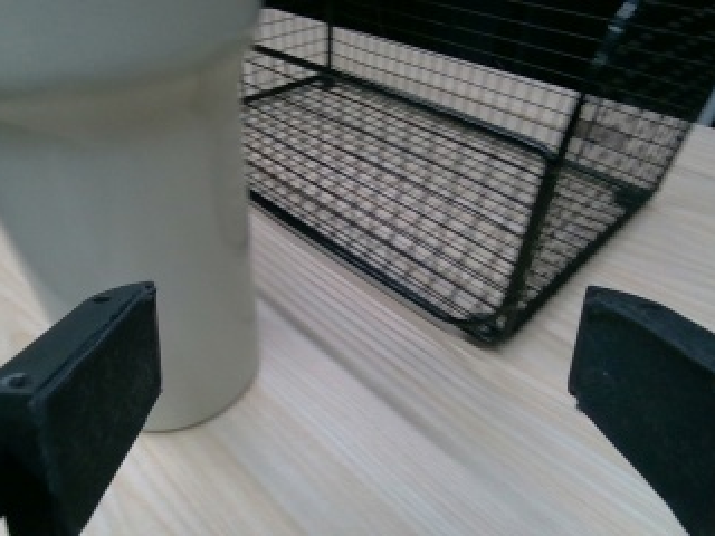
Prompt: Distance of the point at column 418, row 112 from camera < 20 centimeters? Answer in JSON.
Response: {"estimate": false}

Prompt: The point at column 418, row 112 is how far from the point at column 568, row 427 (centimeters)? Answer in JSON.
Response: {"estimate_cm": 32}

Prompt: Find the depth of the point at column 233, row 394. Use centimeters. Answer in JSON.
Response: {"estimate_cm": 20}

